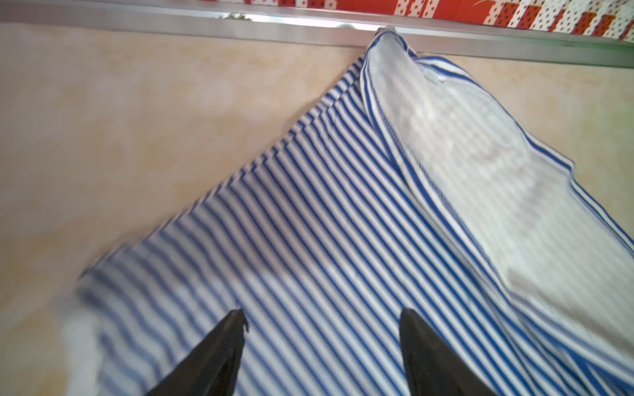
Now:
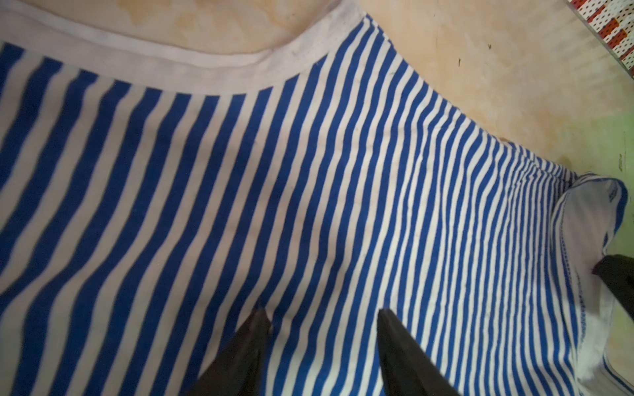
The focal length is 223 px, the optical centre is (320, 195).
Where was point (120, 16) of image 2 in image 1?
out of view
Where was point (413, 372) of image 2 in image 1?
on the gripper
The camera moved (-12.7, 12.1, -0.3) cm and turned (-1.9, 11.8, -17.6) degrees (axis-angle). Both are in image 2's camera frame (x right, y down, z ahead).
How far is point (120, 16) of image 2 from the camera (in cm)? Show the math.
Match in image 1: out of view, so can't triangulate
Depth by eye: about 9.1 cm
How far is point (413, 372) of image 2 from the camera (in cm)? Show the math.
Match in image 1: it moves with the camera, so can't triangulate
Depth by eye: about 6.2 cm
